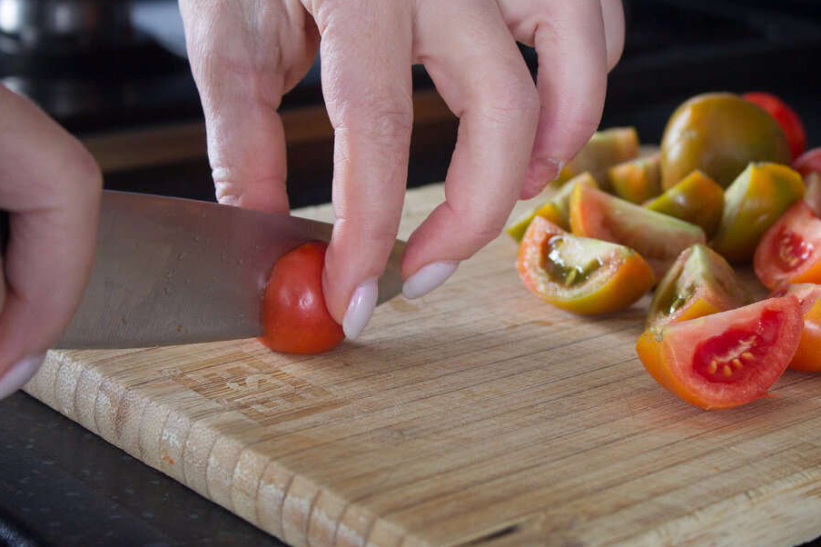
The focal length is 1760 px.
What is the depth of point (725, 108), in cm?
52.9
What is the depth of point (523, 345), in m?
0.437
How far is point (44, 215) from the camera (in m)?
0.323
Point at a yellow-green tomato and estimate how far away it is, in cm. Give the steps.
Location: (719, 139)
Opposite edges: (661, 146), (781, 130)
Apparent span = sqrt((781 - 661)**2 + (146 - 130)**2) = 121 px
Physical span ~ 3.6 cm
Depth = focal length * physical span / apparent span = 1760 * 3.6 / 121 = 52.4 cm
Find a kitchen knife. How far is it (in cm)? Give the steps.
Location: (188, 272)
Opposite edges: (87, 292), (400, 243)
Apparent span = sqrt((400 - 87)**2 + (292 - 243)**2) = 317 px
Physical span ~ 7.3 cm
Depth = focal length * physical span / apparent span = 1760 * 7.3 / 317 = 40.5 cm
